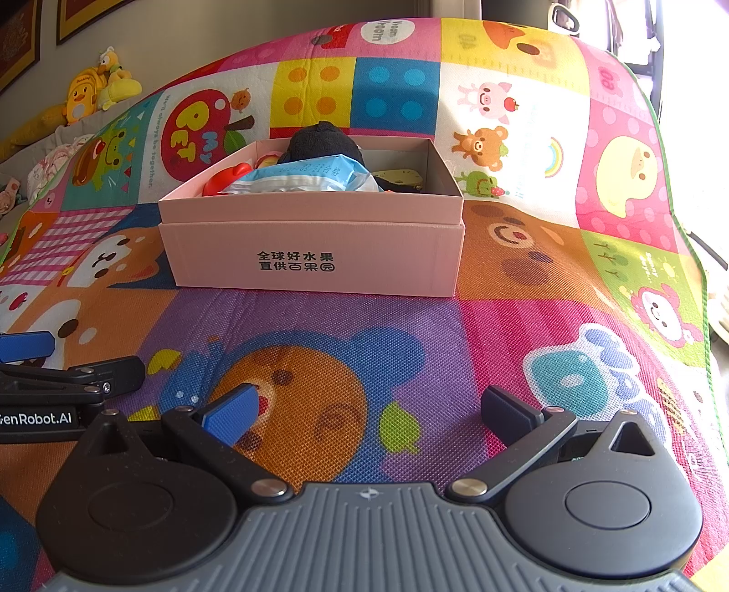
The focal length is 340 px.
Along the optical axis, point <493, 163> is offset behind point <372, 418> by 21.8 centimetres.
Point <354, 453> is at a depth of 13.3 centimetres.
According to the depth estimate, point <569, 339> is 17.9 centimetres from the camera.
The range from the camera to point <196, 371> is 16.4 centimetres.
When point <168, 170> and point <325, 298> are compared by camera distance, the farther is point <168, 170>.
